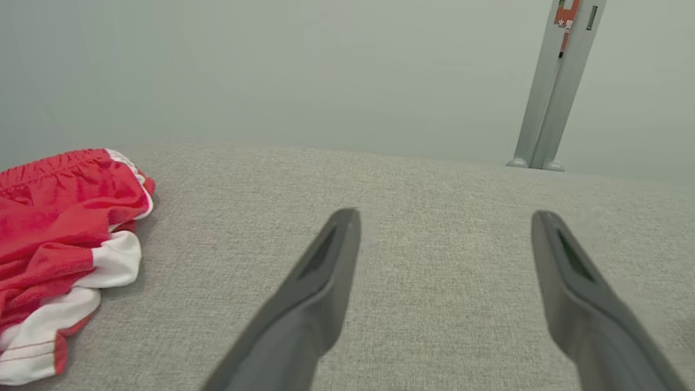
Note to self: check how much farther the spot at column 642, row 103 is from the camera than the spot at column 258, row 232. -> About 33.0cm.
Is it the spot at column 522, row 156 or the spot at column 124, row 299 that's farther from the camera? -> The spot at column 522, row 156.
How far is the spot at column 238, row 150 from where the picture was taken? -> About 43.3cm.
From the camera's point of view, is the spot at column 56, row 141 or the spot at column 521, row 247 farther away? -> The spot at column 56, row 141.
Estimate how far the spot at column 238, row 150 lies from the spot at column 642, row 103 in the physical scene. -> About 62.5cm.
Please compute the straight-line distance between the spot at column 522, row 156 and the spot at column 521, row 247. -> About 47.7cm.
